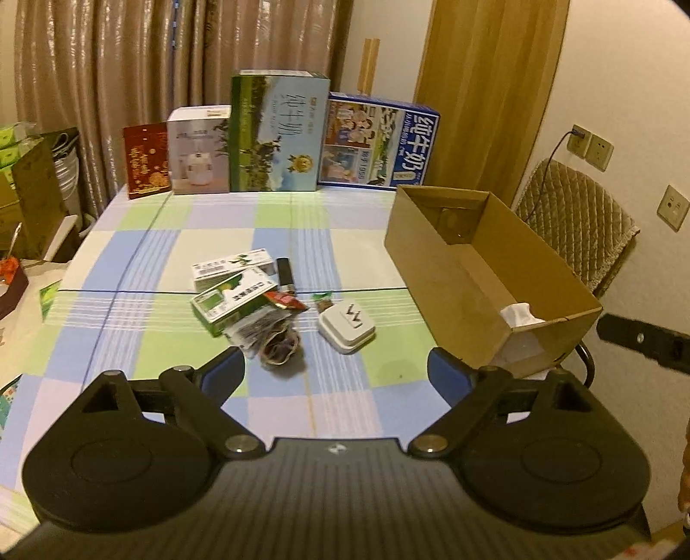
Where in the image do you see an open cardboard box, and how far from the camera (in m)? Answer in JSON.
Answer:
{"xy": [431, 241], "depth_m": 0.434}

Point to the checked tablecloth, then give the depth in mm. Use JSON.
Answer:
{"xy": [142, 267], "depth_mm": 475}

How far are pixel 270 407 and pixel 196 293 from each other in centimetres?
21.7

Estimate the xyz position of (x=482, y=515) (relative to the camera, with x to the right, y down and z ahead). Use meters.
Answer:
(0.024, 0.040, 0.038)

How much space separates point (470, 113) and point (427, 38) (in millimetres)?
262

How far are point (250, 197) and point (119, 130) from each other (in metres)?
1.195

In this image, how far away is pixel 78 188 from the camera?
1.222m

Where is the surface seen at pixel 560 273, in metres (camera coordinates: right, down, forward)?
(0.357, -0.001, 0.428)

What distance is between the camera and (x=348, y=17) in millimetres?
1166

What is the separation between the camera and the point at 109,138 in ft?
4.013

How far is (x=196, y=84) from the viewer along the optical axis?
3.981 ft

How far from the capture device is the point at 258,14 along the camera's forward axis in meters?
1.069

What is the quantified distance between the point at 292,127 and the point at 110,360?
1.816ft

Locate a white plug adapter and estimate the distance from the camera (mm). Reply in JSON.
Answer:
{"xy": [347, 325], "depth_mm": 409}

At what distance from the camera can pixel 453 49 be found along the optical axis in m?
0.667

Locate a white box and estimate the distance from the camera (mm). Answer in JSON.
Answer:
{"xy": [199, 150], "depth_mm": 610}

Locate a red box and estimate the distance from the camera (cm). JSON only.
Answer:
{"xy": [147, 161], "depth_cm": 59.5}

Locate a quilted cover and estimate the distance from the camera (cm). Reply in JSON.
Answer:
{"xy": [574, 224], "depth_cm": 74.3}

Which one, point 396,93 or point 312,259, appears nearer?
point 312,259

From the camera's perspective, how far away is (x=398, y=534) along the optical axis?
0.122ft

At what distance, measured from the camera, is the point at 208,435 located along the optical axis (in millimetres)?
62

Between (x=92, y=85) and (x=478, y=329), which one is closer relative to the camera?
(x=478, y=329)

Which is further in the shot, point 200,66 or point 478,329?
point 200,66
